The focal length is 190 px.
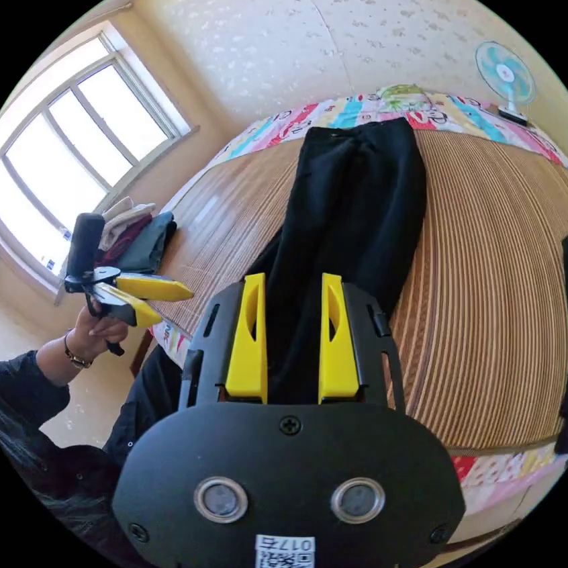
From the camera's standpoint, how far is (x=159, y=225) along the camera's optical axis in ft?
1.76

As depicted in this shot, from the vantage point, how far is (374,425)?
4.3cm

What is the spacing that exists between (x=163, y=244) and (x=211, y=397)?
644 millimetres

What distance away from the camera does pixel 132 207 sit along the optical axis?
1.598ft

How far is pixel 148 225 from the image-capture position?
1.756 ft

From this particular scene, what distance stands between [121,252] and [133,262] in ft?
0.24

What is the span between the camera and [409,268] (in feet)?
0.65

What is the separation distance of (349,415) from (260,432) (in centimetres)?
2.6

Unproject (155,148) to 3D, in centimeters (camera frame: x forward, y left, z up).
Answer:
(119.8, 116.5, 120.3)

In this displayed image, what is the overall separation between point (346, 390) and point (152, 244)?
0.63 m

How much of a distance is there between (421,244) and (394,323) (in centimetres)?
11.8

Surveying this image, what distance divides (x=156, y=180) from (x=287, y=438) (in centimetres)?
173.4

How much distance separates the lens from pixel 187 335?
11.90 inches

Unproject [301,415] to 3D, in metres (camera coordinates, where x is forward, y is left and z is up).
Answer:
(0.048, -0.005, -0.038)

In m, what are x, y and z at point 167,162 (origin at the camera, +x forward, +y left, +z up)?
(1.182, 0.959, 0.982)

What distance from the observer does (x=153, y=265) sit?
49.6 centimetres

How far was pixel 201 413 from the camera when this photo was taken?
0.154 feet

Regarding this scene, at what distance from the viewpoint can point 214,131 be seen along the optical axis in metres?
1.38
